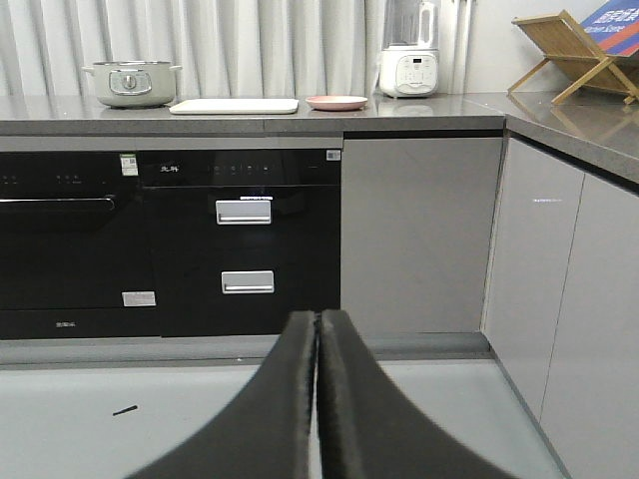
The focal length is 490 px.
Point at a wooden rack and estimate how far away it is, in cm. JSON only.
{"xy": [560, 37], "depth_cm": 160.5}
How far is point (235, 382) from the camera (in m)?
1.57
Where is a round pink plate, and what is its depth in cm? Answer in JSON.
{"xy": [331, 105], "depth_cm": 148.1}
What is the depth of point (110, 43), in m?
1.90
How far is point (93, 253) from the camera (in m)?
1.51
